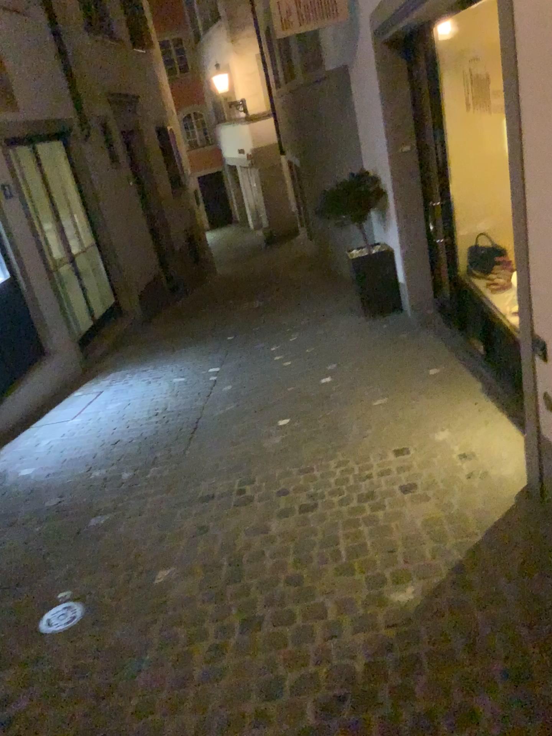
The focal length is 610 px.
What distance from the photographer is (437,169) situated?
464cm

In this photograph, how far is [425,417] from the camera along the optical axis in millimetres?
3721

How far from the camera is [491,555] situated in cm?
230

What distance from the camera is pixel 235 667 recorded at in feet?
6.78

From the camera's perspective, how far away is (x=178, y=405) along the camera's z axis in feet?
16.4

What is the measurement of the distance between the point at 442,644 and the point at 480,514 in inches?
29.9

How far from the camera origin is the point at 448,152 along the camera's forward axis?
4559 mm

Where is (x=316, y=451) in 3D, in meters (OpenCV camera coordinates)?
(0.24, 0.54, 3.59)

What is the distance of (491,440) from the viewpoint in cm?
325

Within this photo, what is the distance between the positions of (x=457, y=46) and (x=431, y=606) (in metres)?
3.76

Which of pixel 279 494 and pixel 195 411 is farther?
pixel 195 411

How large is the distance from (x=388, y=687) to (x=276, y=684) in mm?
361

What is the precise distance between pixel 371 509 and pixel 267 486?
2.23 feet

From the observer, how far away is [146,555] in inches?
114

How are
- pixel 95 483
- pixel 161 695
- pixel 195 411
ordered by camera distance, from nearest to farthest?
pixel 161 695 → pixel 95 483 → pixel 195 411

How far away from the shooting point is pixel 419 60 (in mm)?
4387

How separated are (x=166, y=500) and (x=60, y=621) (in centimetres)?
98

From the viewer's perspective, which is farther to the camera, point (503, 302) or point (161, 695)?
point (503, 302)

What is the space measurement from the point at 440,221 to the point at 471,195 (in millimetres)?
341

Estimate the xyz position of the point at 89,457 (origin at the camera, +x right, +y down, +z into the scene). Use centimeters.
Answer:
(-129, 68, 425)

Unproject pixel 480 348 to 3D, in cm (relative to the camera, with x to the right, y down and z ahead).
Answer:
(136, -8, 405)

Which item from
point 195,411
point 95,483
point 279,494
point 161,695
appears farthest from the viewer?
point 195,411
